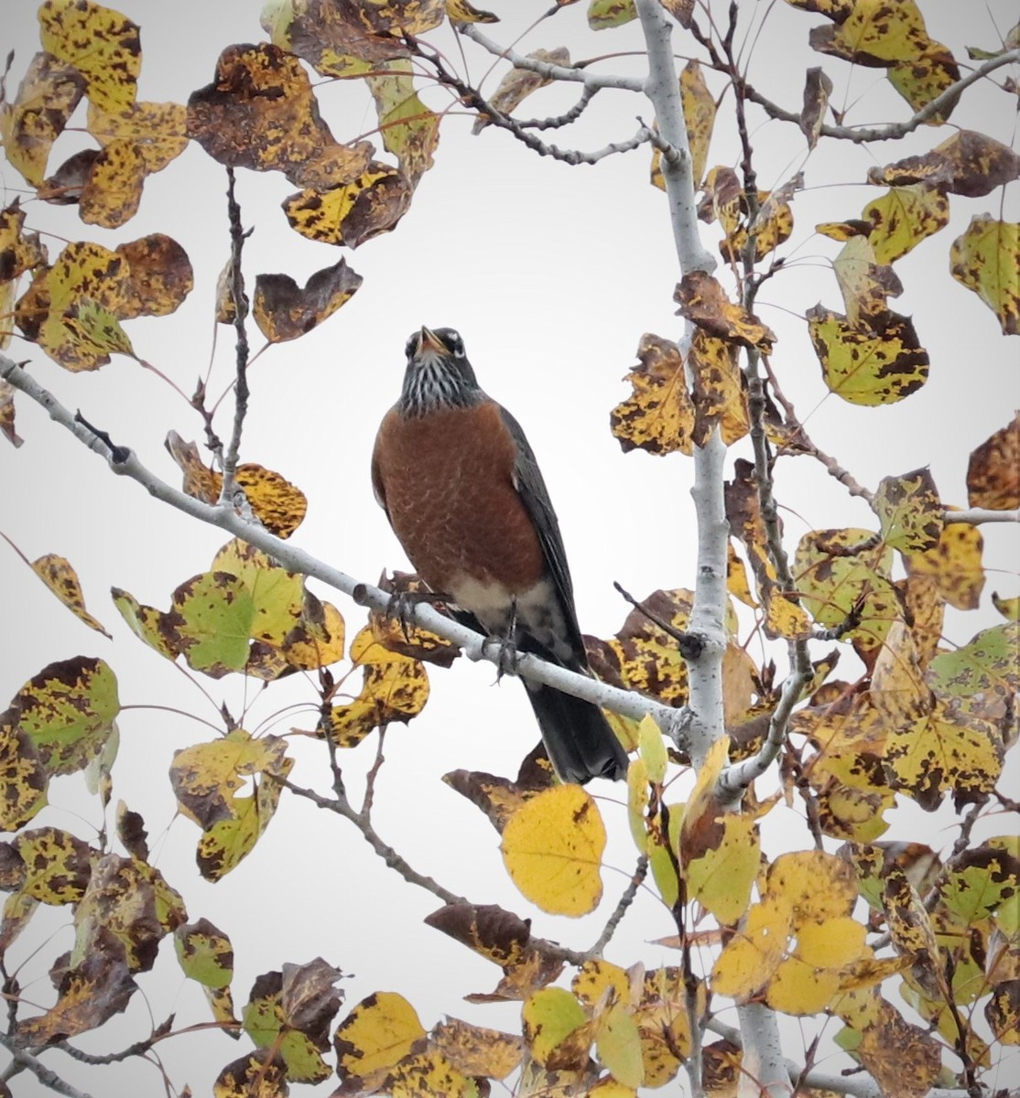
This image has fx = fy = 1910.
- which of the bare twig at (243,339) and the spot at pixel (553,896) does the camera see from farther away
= bare twig at (243,339)
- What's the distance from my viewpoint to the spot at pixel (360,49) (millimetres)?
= 845
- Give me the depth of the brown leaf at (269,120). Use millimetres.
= 854
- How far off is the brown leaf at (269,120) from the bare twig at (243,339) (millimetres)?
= 113
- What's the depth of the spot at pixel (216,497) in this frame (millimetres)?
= 1016
